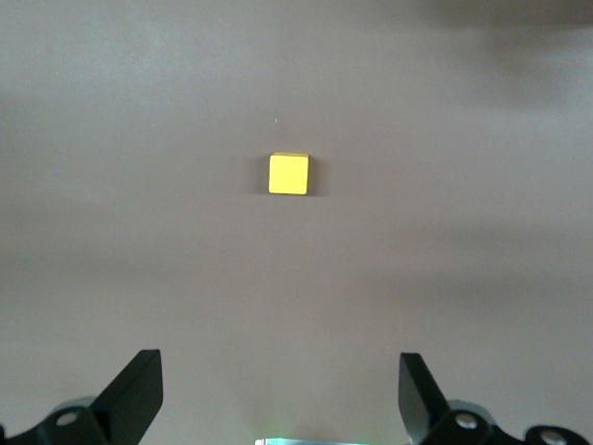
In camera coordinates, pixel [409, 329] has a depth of 63cm.
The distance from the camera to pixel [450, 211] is 58cm.
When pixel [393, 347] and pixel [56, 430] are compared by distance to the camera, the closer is pixel [56, 430].
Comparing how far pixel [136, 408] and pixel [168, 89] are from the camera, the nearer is pixel [136, 408].
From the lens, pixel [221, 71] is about 55cm away.
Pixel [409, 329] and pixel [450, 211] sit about 19cm from each other.
